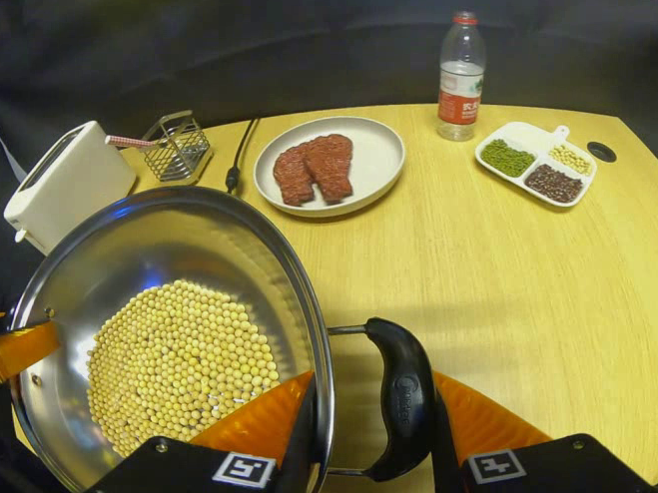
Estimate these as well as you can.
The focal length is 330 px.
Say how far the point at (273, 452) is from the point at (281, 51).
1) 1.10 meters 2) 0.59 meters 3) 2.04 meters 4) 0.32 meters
2
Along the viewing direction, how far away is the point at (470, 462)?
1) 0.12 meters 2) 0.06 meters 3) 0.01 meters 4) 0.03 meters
2
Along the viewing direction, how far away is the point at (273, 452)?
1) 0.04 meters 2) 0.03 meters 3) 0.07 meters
3
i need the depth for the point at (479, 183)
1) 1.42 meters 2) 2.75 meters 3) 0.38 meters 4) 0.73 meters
3
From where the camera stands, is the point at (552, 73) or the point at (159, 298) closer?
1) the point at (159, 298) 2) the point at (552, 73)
1
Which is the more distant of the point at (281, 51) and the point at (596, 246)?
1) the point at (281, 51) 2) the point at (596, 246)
1
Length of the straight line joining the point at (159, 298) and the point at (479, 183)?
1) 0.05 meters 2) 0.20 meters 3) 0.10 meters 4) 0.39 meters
4
